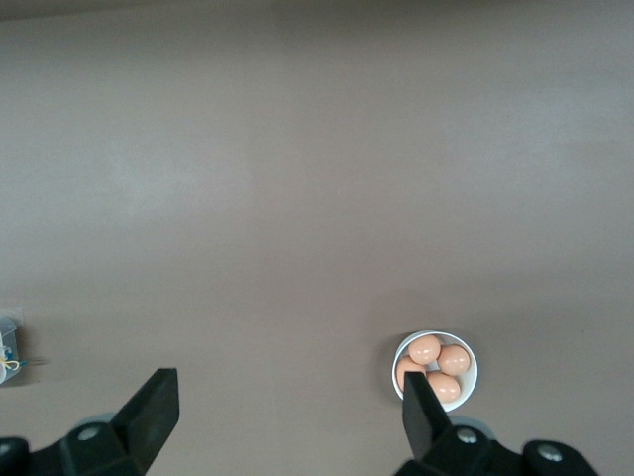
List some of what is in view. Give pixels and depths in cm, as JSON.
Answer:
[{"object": "white bowl", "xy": [472, 382], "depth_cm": 52.4}]

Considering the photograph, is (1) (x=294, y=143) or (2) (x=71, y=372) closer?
(1) (x=294, y=143)

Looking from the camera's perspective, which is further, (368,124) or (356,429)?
(356,429)

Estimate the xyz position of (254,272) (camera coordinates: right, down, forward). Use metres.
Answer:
(-0.097, 0.048, 0.568)

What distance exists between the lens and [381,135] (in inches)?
21.53

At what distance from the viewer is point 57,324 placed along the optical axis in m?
0.585

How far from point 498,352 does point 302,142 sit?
1.389 feet

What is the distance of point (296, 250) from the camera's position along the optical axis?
1.849 ft

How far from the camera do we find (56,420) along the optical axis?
0.597 meters

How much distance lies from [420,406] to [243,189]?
1.566 ft

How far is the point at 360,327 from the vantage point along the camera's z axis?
0.570 meters

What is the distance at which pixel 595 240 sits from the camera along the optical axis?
55.0cm

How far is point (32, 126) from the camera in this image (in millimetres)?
560

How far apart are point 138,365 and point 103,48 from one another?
1.550ft

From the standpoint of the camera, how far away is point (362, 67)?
54.0 cm

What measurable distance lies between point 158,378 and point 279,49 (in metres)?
0.515

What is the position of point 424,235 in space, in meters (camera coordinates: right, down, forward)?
(0.152, -0.006, 0.556)

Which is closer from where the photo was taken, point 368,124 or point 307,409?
point 368,124
